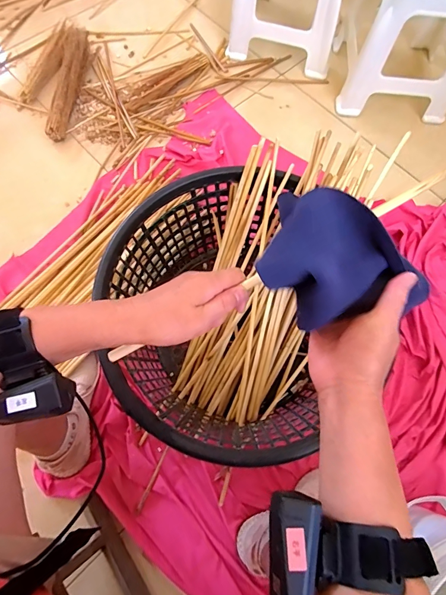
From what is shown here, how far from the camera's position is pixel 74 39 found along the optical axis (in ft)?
3.225

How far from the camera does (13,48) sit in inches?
40.49

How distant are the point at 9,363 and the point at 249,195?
49.5cm

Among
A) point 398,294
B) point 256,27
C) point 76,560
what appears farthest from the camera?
point 256,27

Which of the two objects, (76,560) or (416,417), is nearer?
(76,560)

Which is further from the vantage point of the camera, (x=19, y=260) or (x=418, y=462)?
(x=19, y=260)

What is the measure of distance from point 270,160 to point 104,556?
2.522 ft

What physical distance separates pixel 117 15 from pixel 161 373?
1.154m

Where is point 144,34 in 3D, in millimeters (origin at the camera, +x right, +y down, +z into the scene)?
(-242, -815, 1069)

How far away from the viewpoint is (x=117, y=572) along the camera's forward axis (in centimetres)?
64.6

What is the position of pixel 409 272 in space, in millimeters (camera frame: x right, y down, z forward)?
(165, -23, 309)

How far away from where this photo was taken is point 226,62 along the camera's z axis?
3.373 feet

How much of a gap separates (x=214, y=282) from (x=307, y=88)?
94.0 cm

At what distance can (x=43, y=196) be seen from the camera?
0.900 metres

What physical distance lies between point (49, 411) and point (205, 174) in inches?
19.48

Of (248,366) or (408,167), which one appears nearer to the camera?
(248,366)

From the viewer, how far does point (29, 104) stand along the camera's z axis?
0.969m

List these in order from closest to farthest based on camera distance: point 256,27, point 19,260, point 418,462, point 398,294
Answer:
point 398,294, point 418,462, point 19,260, point 256,27

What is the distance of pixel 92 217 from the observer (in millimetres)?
849

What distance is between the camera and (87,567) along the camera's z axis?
664mm

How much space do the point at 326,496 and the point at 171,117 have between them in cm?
96.8

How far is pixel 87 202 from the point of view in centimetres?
87.6

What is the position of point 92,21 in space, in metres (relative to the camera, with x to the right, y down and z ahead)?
(-0.416, -0.880, 1.106)
